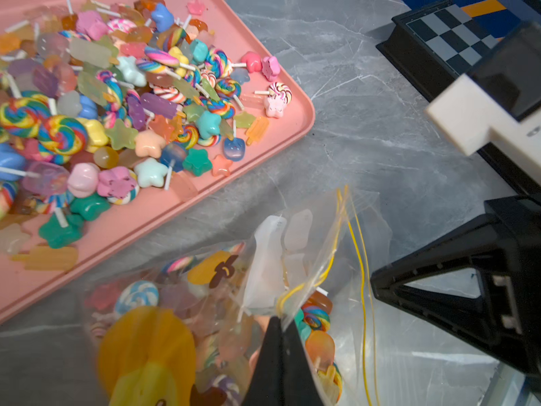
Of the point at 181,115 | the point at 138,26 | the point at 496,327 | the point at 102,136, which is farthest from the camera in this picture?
the point at 138,26

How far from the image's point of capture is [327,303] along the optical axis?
0.17 meters

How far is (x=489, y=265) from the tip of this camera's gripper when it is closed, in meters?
0.11

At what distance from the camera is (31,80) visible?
0.17 m

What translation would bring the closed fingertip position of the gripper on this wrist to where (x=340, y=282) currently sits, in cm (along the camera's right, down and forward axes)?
(5.4, 1.4, 9.5)

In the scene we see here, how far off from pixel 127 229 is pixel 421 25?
413 mm

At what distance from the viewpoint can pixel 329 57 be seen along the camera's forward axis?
11.62 inches

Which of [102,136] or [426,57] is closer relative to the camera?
[102,136]

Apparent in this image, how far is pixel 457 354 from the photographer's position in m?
0.18

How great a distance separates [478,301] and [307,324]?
107mm

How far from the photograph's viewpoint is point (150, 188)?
189mm

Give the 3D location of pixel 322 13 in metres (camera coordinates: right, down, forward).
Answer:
(0.078, -0.265, 0.330)

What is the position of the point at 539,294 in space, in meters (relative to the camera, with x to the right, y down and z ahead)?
(0.125, 0.040, 0.099)

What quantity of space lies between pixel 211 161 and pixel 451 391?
0.26 meters

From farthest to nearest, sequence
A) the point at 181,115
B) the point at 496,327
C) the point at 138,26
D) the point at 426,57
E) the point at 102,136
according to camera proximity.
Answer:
1. the point at 426,57
2. the point at 138,26
3. the point at 181,115
4. the point at 102,136
5. the point at 496,327

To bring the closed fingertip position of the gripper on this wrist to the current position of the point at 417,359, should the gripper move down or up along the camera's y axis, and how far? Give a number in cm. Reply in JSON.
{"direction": "down", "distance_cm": 6.9}

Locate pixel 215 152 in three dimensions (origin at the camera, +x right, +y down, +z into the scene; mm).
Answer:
(-49, -43, 211)

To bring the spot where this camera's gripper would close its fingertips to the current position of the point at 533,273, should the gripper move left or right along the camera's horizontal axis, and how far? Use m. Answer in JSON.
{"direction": "right", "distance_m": 0.116}

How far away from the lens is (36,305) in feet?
0.51

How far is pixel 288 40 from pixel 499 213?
0.29m

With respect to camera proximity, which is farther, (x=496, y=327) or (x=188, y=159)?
(x=188, y=159)

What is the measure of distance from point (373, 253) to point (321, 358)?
0.321 ft

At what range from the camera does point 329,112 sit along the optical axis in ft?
0.85

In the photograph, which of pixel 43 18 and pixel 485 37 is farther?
pixel 485 37

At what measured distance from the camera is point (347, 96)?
27.4 centimetres

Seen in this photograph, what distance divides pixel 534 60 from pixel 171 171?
0.717ft

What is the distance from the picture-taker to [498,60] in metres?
0.09
